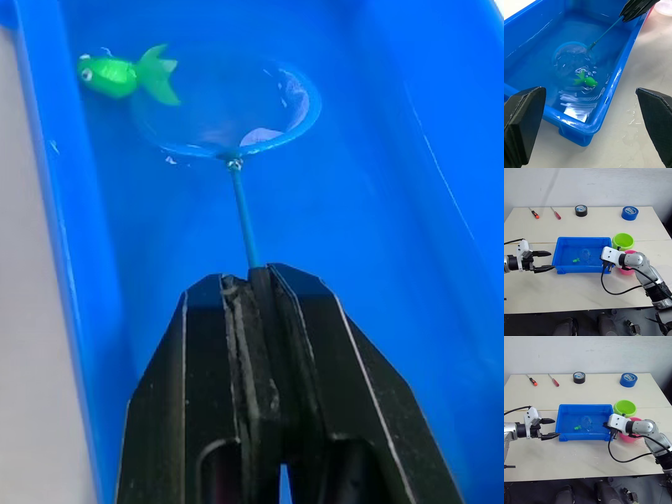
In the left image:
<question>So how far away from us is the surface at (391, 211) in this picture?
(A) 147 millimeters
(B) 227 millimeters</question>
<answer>B</answer>
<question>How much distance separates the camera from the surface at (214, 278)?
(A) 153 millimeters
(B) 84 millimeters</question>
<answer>B</answer>
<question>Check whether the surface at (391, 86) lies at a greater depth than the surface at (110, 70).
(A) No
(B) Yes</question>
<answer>B</answer>
